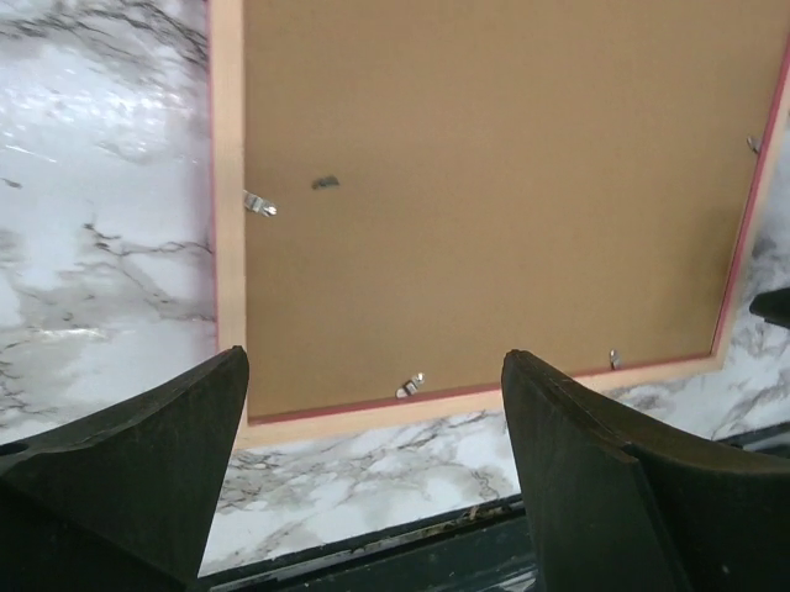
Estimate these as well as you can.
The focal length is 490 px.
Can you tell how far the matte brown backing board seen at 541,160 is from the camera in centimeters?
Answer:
32.2
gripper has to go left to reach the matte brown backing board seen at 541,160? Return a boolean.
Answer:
False
